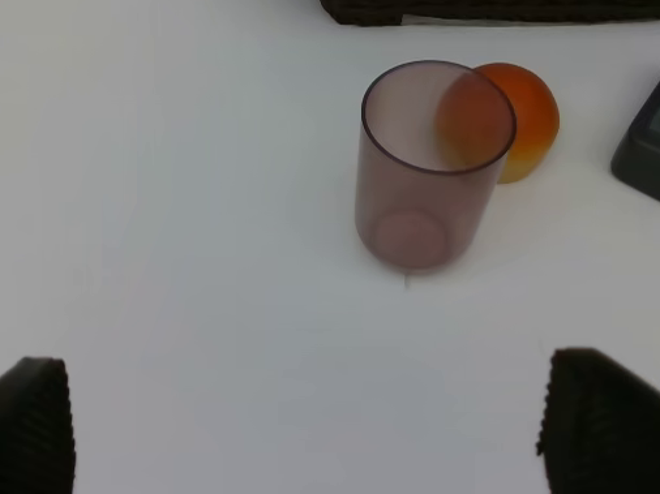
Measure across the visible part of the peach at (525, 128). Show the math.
Real span ≈ 6.1 cm
Edge pixels: (513, 64), (534, 169)
Span in pixels = sqrt((534 - 513)^2 + (169 - 64)^2) = 107 px
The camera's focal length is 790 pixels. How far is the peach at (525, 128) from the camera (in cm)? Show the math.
Depth = focal length * real span / span in pixels = 790 * 6.1 / 107 = 45.0 cm
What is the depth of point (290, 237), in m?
0.442
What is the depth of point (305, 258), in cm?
43.4
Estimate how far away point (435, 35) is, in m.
0.531
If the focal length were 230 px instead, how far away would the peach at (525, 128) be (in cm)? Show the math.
Depth = focal length * real span / span in pixels = 230 * 6.1 / 107 = 13.1 cm
